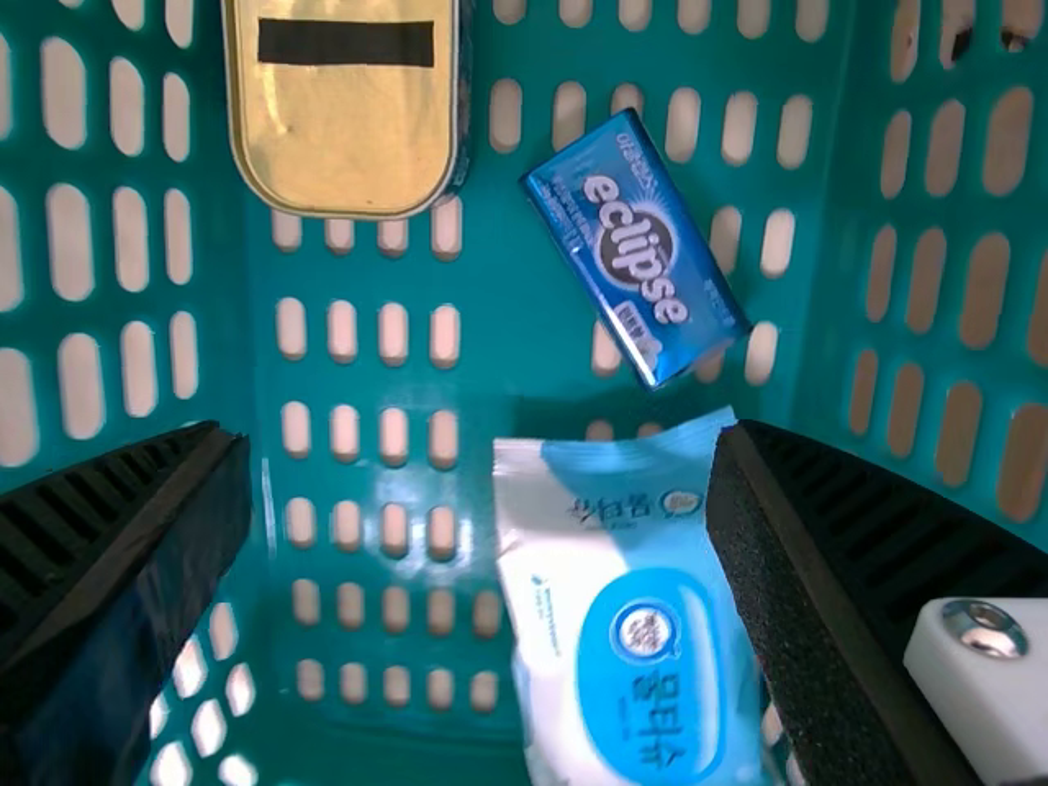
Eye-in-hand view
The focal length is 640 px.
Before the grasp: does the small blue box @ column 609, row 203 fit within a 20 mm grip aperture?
No
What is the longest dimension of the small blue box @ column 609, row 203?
74 mm
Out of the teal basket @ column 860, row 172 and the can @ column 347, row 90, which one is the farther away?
The teal basket
